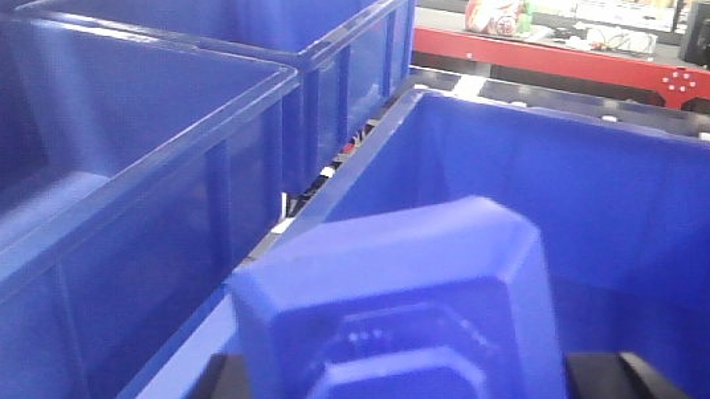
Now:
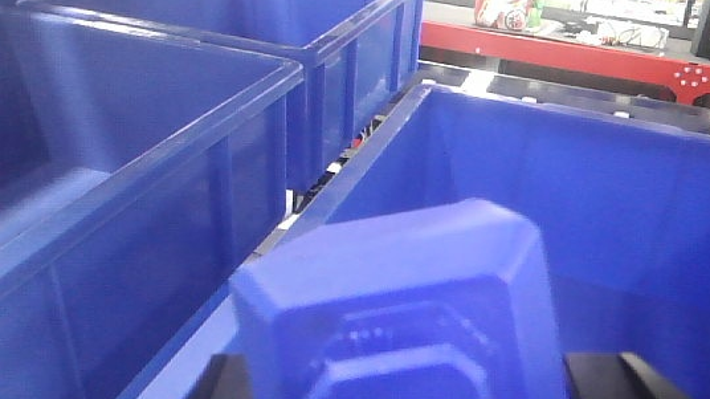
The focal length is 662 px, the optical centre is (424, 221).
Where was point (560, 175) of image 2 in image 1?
[550, 177]
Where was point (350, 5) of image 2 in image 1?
[343, 12]
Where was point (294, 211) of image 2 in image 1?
[288, 215]
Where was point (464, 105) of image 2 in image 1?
[455, 109]
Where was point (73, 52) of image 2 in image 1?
[71, 57]
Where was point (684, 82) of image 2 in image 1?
[672, 87]
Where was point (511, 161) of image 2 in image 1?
[502, 163]
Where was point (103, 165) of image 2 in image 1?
[103, 168]
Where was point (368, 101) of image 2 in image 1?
[361, 106]
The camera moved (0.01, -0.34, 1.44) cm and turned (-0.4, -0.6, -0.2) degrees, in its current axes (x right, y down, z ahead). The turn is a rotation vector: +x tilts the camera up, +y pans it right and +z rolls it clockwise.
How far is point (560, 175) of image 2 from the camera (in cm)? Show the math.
Same point in image 1: (550, 177)
Lens distortion: small
Without the rotation = (550, 177) rotated by (0.4, 0.6, 0.2) degrees = (557, 173)
Parallax in x = 557 - 560 = -3 px, too small to triangulate
Estimated depth ≈ 60.6 cm
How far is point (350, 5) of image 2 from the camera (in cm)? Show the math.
Same point in image 1: (343, 12)
Lens distortion: small
Without the rotation = (343, 12) rotated by (0.4, 0.6, 0.2) degrees = (351, 7)
Parallax in y = 7 - 5 = 2 px, too small to triangulate
Estimated depth ≈ 107.7 cm
